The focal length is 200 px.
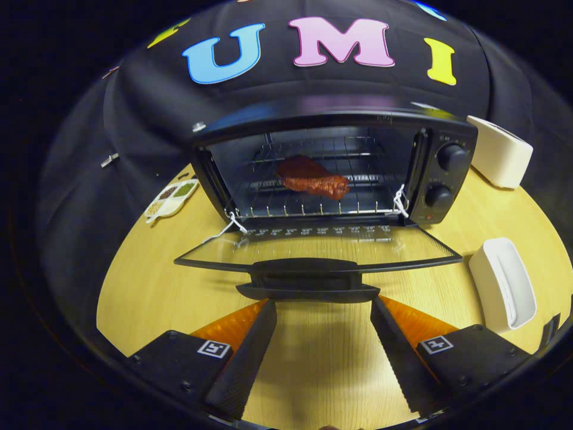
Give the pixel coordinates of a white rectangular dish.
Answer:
[502,283]

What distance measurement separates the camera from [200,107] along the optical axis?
0.572m

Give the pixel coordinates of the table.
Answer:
(142, 281)

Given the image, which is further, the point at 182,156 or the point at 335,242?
the point at 182,156

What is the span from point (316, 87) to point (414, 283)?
70.1 cm

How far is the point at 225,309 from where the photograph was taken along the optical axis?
0.718 feet

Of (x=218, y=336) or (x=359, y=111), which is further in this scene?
(x=359, y=111)

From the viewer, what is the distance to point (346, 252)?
0.812ft

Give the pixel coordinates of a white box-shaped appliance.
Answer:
(500, 152)

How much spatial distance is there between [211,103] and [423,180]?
2.383ft

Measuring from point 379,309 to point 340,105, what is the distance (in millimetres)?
217

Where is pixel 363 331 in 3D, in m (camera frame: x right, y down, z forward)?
(0.076, 0.143, 0.160)

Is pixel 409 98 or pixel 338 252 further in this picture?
pixel 409 98

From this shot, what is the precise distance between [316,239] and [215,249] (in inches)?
6.51

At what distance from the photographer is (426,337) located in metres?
0.061

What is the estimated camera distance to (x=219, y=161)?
0.748 feet

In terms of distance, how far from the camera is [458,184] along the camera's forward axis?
0.169 m

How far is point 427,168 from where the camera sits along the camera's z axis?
0.166 m

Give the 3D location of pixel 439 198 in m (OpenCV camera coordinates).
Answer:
(0.179, -0.025, 0.181)

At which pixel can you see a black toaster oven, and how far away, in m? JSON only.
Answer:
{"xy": [444, 173], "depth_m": 0.162}

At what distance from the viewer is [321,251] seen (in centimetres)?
25.9
